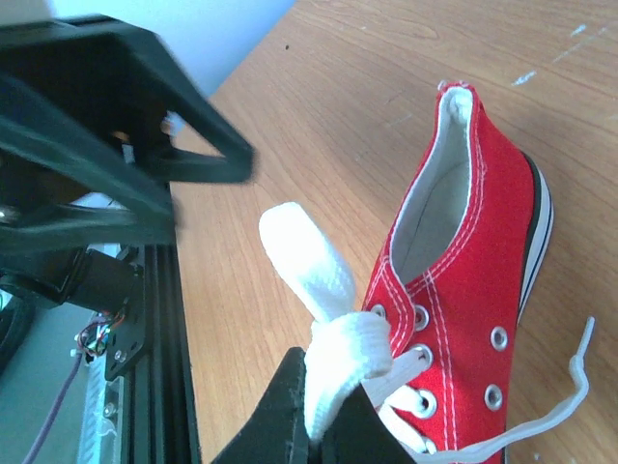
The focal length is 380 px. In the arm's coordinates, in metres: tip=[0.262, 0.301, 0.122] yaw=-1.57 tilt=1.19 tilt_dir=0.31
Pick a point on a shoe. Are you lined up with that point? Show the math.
Shoe: pixel (428, 345)
Spot straight below the gripper: (418, 409)
Offset right in the picture: about 0.008 m
Offset up in the picture: about 0.021 m
Picture right, in the arm's axes = (cos(yaw), sin(yaw)) = (cos(-1.57), sin(-1.57)) = (0.001, -1.000)
Picture up, in the arm's axes = (-sin(yaw), cos(yaw)) = (1.000, 0.001)
Move = offset right * picture right + offset up * picture up = 0.008 * (0.001, -1.000) + 0.021 * (1.000, 0.001) = (0.021, -0.008) m
Target = tip + move = (0.262, 0.301) + (0.021, -0.008) = (0.283, 0.293) m
Distance to move = sqrt(0.021^2 + (-0.008)^2) = 0.022 m
Lined up (within 0.02 m)? 0.022 >= 0.02, so no
